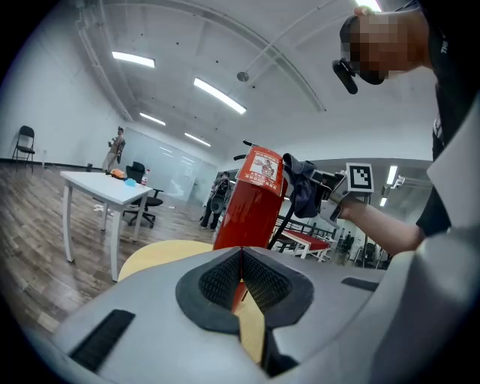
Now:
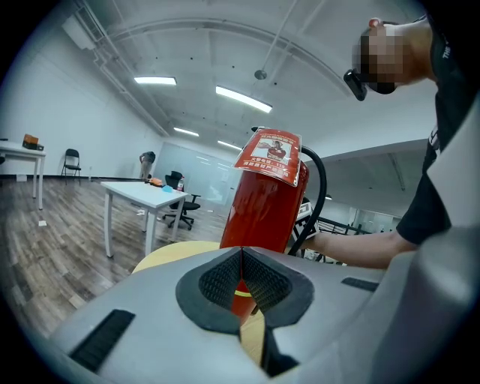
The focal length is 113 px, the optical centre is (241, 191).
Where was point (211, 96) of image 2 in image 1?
[186, 86]
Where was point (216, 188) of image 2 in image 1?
[178, 183]
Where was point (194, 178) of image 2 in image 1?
[156, 170]
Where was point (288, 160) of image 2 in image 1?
[276, 176]
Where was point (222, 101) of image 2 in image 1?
[197, 94]
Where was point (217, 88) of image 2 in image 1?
[196, 80]
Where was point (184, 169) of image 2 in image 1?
[145, 160]
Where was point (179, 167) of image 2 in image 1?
[141, 158]
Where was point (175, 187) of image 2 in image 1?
[139, 180]
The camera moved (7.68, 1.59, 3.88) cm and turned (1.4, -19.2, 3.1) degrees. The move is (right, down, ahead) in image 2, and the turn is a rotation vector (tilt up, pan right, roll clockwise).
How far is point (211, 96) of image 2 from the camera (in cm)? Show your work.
Same point in image 1: (186, 86)
Lens distortion: too large to triangulate
Estimated depth ≈ 307.8 cm
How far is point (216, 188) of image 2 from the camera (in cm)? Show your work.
Same point in image 1: (178, 183)
Lens distortion: small
With the camera's turn undone = (178, 183) rotated by (-1.4, 19.2, -3.1) degrees = (221, 189)
Parallax in x = 221 - 216 = 5 px, too small to triangulate
Estimated depth ≈ 594.8 cm
